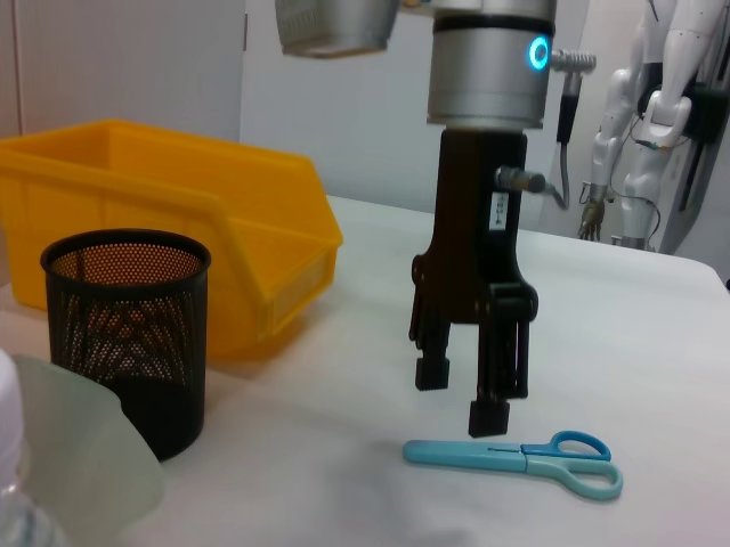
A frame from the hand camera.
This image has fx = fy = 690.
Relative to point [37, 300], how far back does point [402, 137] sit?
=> ~0.361 m.
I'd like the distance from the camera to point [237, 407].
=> ~0.428 m.
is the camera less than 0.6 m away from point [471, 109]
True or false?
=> True.
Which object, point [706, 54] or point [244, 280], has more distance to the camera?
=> Point [706, 54].
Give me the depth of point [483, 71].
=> ~0.296 m.
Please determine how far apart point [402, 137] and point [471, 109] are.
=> ~0.583 m.
